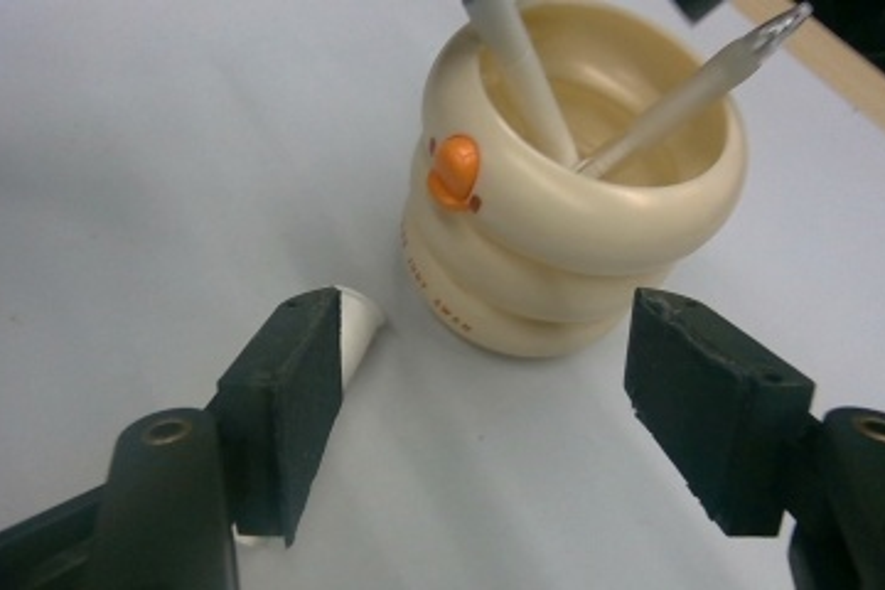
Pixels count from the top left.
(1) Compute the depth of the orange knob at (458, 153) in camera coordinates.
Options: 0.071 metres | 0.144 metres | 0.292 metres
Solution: 0.144 metres
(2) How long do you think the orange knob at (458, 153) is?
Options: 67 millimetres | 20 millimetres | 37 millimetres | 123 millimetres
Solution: 20 millimetres
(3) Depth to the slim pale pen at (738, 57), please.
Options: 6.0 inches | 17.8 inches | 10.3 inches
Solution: 6.0 inches
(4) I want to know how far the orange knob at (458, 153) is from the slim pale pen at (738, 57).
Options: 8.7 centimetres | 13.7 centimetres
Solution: 8.7 centimetres
